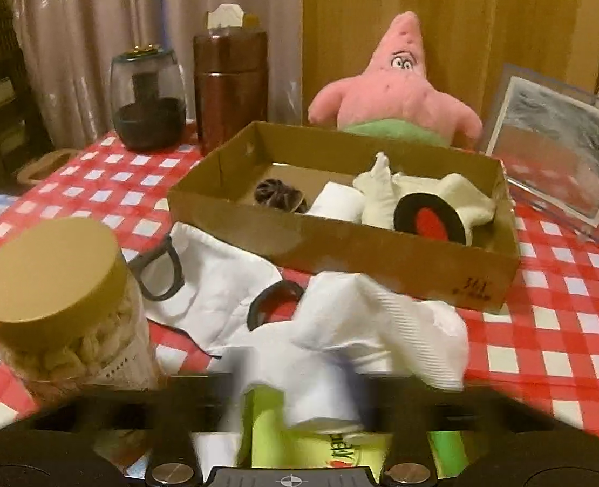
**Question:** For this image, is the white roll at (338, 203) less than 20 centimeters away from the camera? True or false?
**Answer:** false

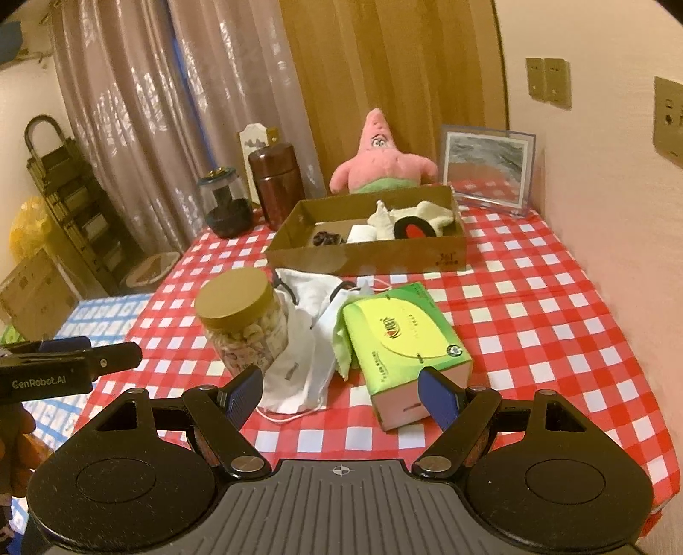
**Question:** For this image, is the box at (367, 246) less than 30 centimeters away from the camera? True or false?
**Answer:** false

